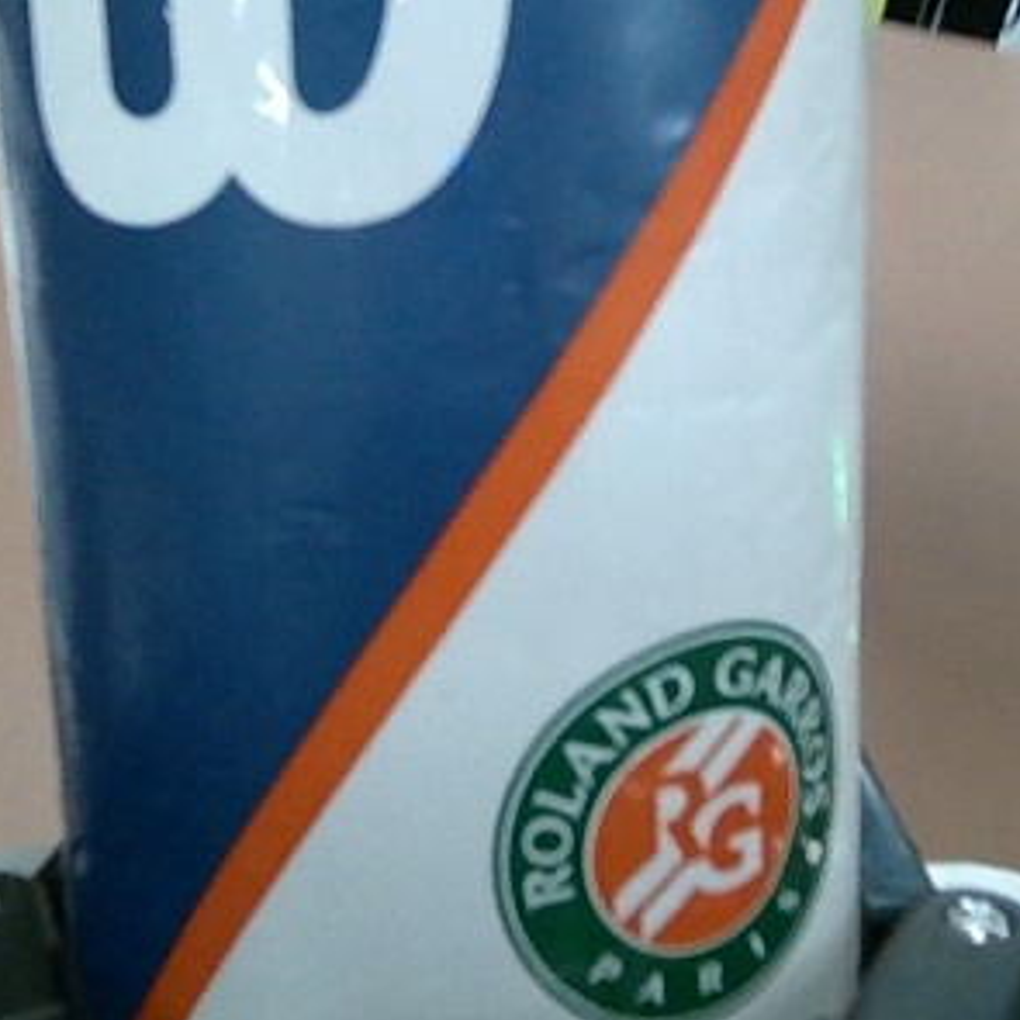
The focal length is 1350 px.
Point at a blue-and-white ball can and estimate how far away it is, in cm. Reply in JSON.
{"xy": [430, 267], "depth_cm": 8.9}
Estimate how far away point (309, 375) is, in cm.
9.1
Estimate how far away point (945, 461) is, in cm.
69.7
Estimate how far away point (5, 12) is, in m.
0.096
